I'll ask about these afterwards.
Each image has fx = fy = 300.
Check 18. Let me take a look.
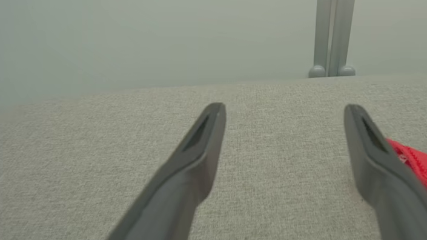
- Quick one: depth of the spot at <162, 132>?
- 29.5 centimeters from the camera.
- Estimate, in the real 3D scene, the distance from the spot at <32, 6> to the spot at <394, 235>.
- The distance is about 73.8 centimeters.
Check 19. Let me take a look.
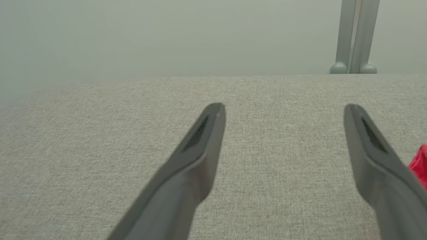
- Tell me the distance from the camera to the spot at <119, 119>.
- Estimated at 33.2 centimeters.
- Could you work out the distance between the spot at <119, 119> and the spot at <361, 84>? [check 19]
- approx 27.7 centimeters
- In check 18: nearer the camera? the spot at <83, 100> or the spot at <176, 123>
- The spot at <176, 123> is closer.
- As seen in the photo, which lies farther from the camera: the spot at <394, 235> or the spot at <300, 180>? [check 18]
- That's the spot at <300, 180>.
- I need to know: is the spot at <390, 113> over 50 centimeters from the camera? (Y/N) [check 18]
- N
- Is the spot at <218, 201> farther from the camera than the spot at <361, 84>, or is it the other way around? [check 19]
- The spot at <361, 84>, it's more distant.
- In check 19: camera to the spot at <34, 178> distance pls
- Looks like 27.6 centimeters.
